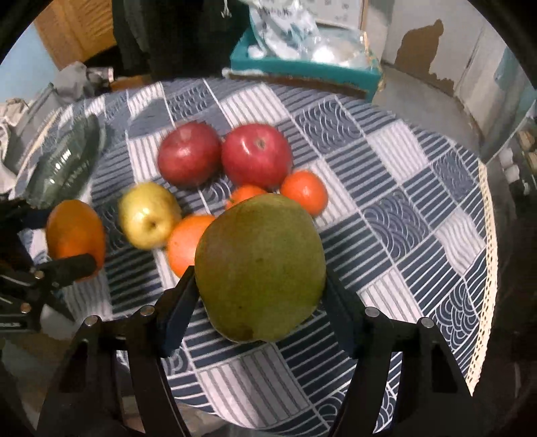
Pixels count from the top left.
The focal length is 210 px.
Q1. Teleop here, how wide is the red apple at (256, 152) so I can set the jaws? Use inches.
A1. roughly 2.6 inches

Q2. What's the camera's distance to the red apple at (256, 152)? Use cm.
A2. That's 17.5 centimetres.

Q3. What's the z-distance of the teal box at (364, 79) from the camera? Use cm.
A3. The teal box at (364, 79) sits about 33.9 centimetres away.

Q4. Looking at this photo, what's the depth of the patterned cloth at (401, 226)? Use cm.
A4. It's 19.2 centimetres away.

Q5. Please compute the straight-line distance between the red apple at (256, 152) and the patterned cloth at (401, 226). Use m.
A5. 0.176 metres

